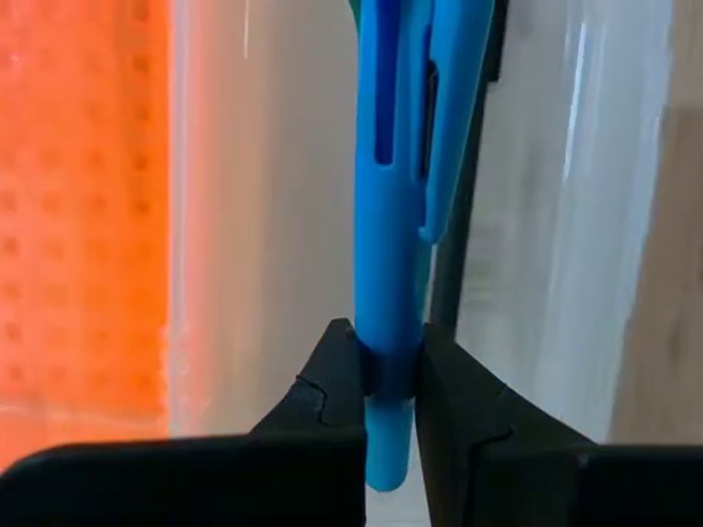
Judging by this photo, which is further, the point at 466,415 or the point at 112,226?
the point at 112,226

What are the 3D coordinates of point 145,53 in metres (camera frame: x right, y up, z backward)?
(-0.072, 0.074, -0.167)

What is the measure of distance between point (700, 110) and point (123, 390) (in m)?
0.23

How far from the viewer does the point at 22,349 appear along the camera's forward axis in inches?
7.35

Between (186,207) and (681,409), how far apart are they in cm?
19.5

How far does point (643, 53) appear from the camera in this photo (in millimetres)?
156

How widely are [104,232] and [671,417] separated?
221 mm

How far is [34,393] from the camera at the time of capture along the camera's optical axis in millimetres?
189

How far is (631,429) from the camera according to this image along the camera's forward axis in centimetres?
17.3

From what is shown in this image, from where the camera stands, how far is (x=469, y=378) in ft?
0.25

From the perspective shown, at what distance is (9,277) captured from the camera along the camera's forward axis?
18.3 cm

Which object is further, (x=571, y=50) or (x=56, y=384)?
(x=56, y=384)

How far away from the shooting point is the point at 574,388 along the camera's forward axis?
0.17 meters

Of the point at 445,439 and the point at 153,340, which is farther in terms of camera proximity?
the point at 153,340

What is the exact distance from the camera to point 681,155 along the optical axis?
0.523ft

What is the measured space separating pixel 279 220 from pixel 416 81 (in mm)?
111

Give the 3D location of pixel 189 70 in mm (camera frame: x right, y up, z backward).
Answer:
(-56, 67, -166)
